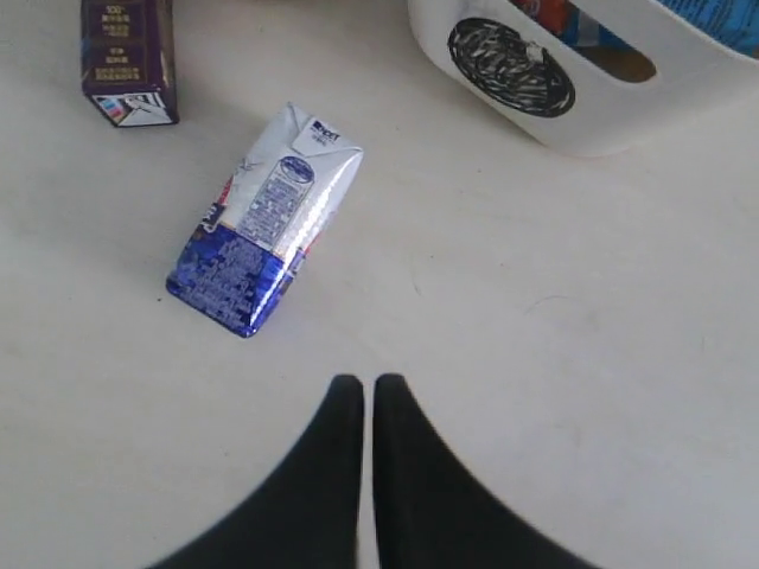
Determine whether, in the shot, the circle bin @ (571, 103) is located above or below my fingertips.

The circle bin @ (571, 103) appears above the fingertips in the shot.

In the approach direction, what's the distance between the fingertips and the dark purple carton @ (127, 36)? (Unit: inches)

Close to 7.0 in.

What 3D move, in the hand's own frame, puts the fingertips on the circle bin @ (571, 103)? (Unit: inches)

The hand-frame displacement from the fingertips to the circle bin @ (571, 103) is 3.6 in to the right, 1.8 in up and 7.1 in forward.

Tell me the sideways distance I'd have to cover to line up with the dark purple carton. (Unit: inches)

Probably 4.2 in to the left.

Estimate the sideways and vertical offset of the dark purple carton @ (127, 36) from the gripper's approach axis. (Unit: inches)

It's 4.2 in to the left and 2.9 in up in the gripper's frame.

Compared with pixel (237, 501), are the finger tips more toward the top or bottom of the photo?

The finger tips are nearer the top of the photo than pixel (237, 501).

